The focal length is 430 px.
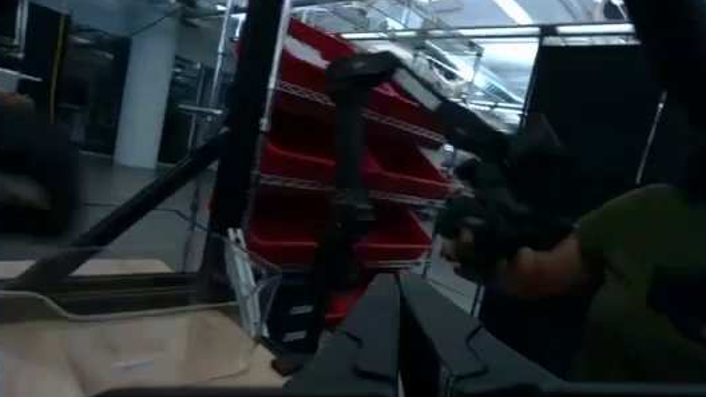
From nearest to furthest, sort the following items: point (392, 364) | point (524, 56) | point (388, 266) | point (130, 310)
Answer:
point (392, 364) → point (130, 310) → point (388, 266) → point (524, 56)

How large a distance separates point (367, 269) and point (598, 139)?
3.868ft

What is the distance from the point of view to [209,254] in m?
0.569

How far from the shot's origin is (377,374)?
5.9 centimetres

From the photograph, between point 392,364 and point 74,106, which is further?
point 74,106

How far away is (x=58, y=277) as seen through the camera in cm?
45.8

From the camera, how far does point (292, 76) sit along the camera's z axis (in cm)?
154.3

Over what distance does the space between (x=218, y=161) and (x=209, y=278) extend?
0.155 m

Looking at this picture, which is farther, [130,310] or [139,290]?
[139,290]

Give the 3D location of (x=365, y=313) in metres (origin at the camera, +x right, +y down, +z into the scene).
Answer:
(0.002, 0.022, 0.081)

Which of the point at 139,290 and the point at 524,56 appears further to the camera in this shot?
the point at 524,56

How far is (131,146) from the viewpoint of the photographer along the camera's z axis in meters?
4.510

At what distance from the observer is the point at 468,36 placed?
168.49 inches

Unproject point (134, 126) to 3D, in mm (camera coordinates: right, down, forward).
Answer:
(-2264, -743, 4474)

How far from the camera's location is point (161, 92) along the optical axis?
176.12 inches

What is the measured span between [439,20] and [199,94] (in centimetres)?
255.2

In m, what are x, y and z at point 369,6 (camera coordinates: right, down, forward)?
(0.161, -1.875, 4.305)

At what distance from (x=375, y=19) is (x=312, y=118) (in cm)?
305.4

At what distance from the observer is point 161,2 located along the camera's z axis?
4326 mm

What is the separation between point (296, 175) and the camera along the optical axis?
63.60 inches

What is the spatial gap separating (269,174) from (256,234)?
0.229m

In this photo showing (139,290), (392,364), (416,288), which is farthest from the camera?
(139,290)

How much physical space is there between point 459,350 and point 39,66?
4056mm
